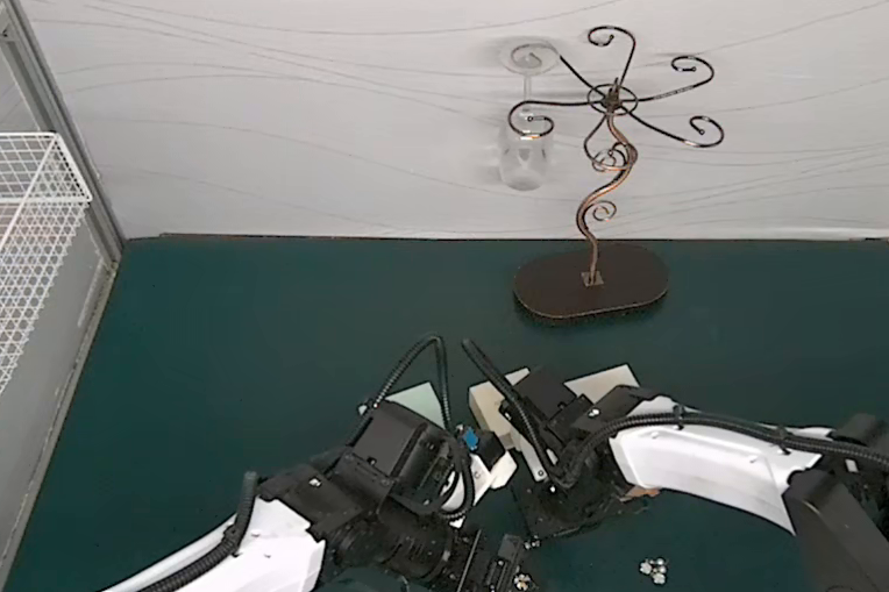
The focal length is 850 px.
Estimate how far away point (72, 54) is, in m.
1.032
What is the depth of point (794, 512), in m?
0.525
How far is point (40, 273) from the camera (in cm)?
74.4
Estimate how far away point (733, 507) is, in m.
0.631
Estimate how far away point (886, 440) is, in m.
0.555
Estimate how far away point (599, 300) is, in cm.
116.9
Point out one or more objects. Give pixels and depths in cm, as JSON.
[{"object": "bronze swirl jewelry stand", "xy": [616, 132], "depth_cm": 98.8}]
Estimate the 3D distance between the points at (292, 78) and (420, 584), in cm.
68.4
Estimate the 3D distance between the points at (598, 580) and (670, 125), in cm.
50.0
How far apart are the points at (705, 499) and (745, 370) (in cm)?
49.4
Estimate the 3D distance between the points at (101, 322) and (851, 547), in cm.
98.5
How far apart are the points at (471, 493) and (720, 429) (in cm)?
22.3
